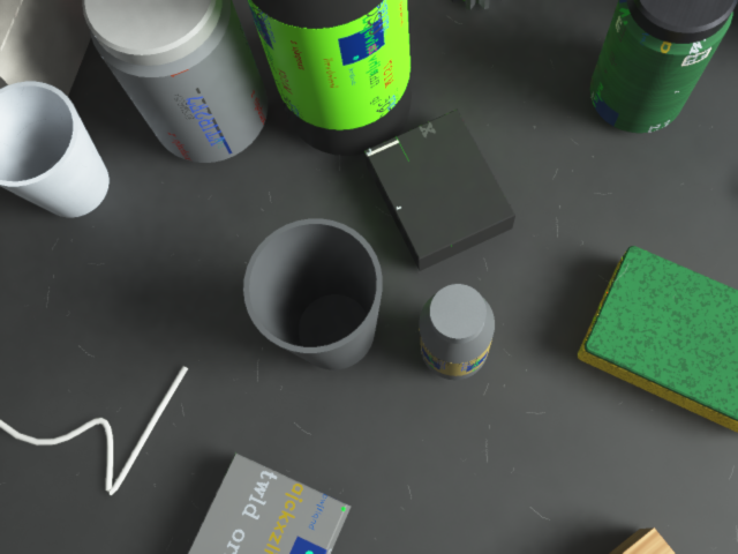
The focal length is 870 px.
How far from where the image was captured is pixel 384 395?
21.52 inches

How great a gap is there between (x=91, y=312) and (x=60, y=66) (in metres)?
0.174

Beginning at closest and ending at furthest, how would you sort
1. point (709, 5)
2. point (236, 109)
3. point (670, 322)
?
point (709, 5) < point (670, 322) < point (236, 109)

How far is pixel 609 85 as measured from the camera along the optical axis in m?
0.548

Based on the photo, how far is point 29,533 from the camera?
538mm

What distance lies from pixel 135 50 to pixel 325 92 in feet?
0.360

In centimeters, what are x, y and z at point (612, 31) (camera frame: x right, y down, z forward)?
(14.3, -14.4, 51.5)

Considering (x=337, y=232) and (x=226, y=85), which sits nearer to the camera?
(x=337, y=232)

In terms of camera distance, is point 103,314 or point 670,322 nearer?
point 670,322

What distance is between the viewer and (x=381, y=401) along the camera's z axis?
546 millimetres

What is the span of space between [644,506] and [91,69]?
47.3 centimetres

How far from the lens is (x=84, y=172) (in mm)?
552

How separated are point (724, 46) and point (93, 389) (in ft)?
1.574

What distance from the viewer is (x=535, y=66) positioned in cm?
60.4

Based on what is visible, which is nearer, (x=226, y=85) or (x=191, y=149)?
(x=226, y=85)

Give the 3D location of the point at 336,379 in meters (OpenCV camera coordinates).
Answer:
(-0.021, 0.064, 0.552)

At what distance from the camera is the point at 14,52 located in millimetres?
549

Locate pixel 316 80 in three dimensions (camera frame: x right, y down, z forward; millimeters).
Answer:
(-30, -112, 498)

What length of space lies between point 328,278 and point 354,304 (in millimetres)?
31

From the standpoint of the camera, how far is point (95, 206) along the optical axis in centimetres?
59.5

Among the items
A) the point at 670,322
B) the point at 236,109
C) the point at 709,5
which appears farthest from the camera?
the point at 236,109

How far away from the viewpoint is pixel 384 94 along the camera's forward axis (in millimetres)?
534

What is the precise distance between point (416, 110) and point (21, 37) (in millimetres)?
260
